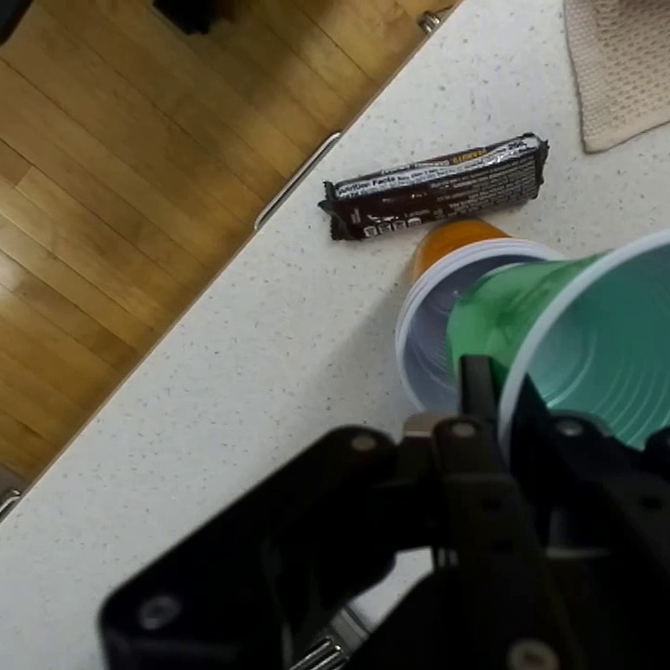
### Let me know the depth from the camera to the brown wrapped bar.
It's 37.3cm away.

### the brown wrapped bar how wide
About 3.4cm.

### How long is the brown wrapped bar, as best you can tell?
12.2cm or so.

